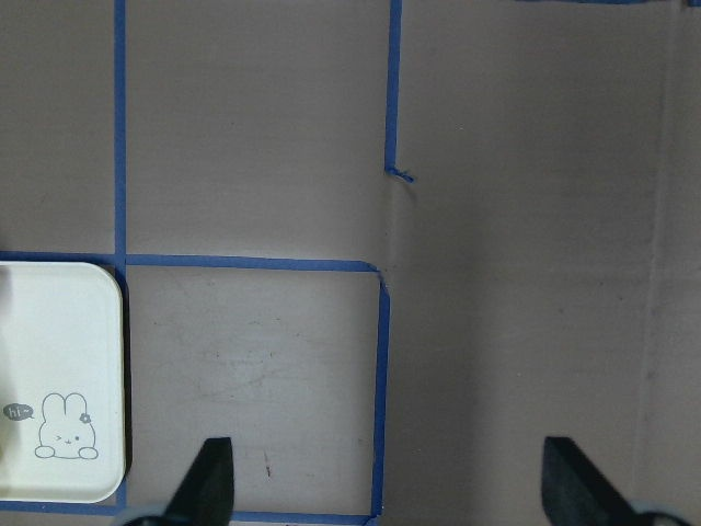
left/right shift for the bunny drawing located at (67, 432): left 282 millimetres
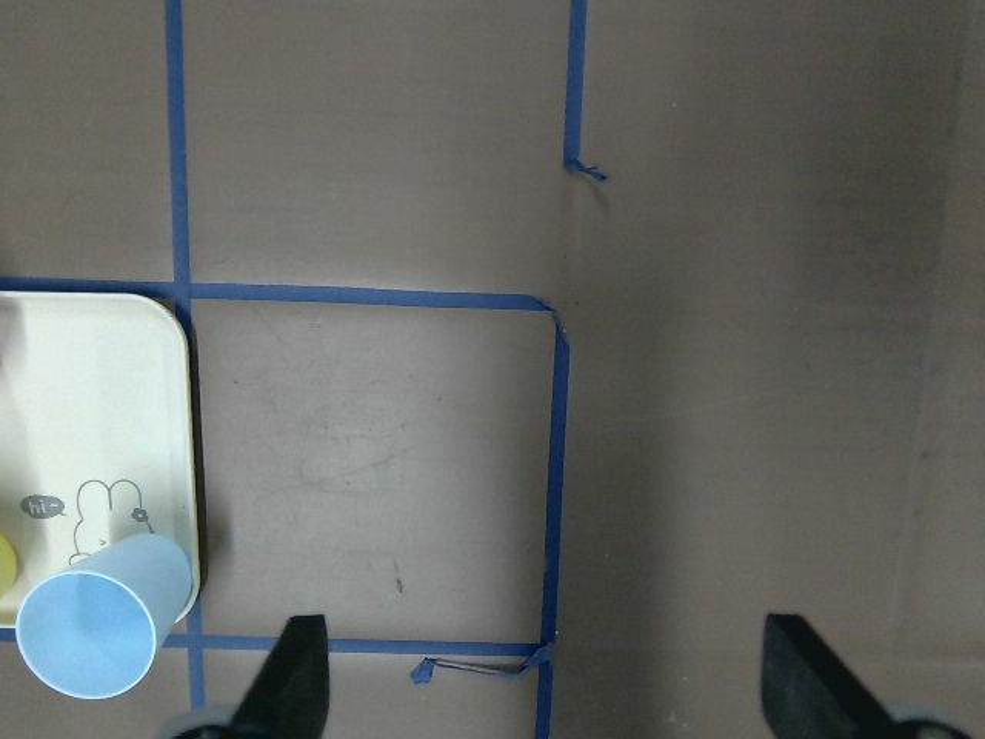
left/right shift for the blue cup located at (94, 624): left 267 millimetres
